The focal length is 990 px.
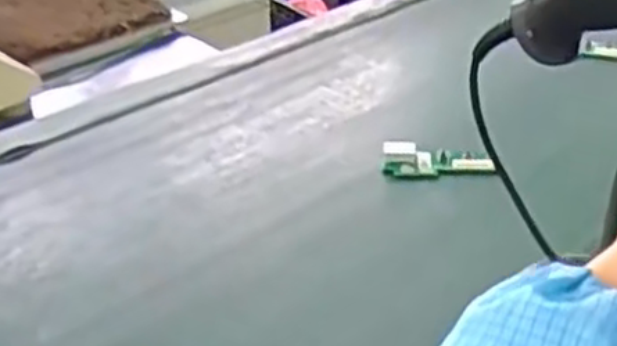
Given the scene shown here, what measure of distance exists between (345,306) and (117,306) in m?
0.15

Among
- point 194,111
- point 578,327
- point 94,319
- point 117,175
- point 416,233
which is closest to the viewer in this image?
point 578,327

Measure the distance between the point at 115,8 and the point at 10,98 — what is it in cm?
21.3

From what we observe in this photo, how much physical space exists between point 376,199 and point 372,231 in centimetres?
4.5

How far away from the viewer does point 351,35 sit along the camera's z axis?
39.82 inches

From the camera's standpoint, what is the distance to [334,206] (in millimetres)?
756

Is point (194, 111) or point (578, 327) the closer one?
point (578, 327)

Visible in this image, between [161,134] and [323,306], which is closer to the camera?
[323,306]

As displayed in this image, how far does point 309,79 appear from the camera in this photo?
0.95 meters

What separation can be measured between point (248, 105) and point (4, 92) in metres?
0.24

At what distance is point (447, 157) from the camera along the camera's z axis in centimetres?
79.6

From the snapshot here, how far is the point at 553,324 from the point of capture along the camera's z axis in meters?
0.33

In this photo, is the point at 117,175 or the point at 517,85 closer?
the point at 117,175

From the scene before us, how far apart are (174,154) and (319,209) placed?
145mm

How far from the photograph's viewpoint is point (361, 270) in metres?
0.68

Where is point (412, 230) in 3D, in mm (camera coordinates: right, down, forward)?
(77, 42, 724)

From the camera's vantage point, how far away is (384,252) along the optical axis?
2.298 feet

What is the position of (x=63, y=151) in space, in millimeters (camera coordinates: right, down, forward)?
(-200, -18, 844)

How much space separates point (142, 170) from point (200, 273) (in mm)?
153

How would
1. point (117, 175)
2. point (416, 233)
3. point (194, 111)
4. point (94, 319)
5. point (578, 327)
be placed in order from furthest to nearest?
point (194, 111)
point (117, 175)
point (416, 233)
point (94, 319)
point (578, 327)

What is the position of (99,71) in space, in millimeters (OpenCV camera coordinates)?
(-220, -108, 1080)

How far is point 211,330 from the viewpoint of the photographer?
2.057 ft

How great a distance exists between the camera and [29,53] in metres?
1.06
